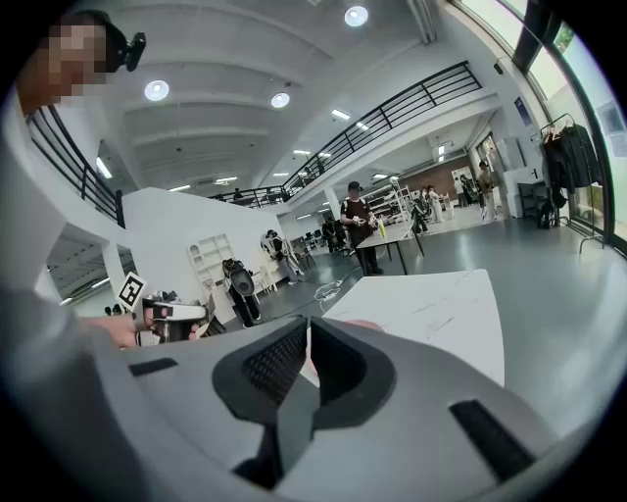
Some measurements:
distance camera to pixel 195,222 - 3111 millimetres
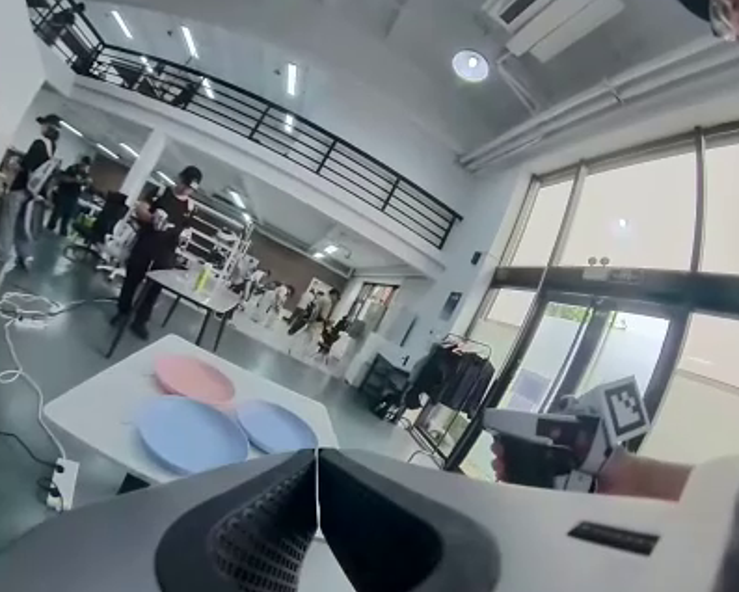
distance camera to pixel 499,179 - 4846 millimetres
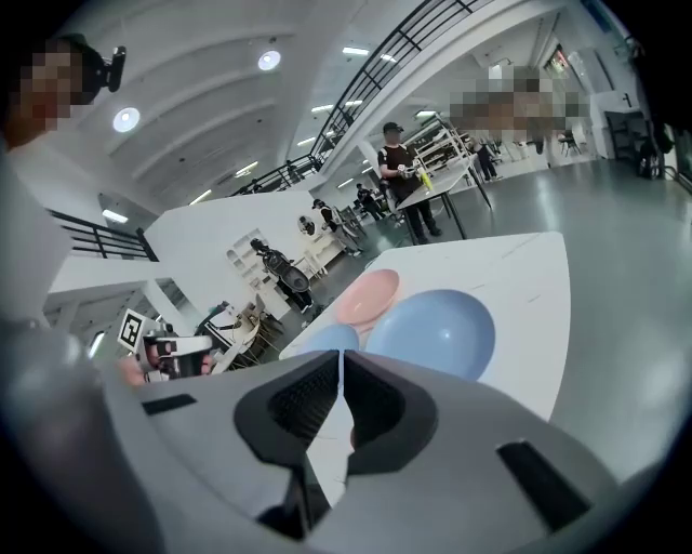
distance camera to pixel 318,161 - 5661 millimetres
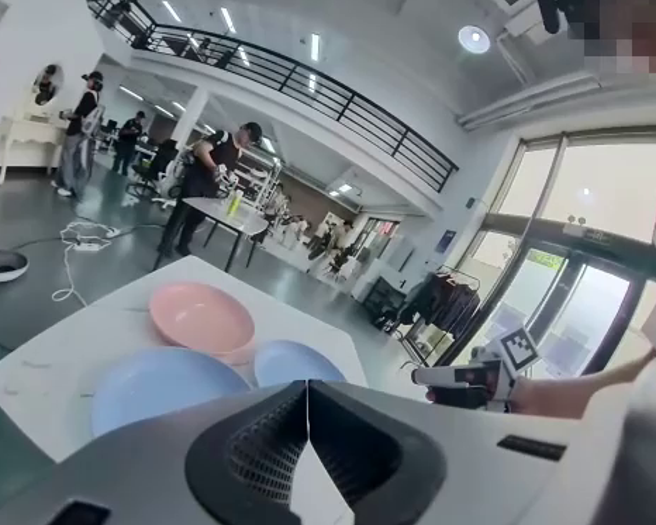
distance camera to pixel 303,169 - 5635 millimetres
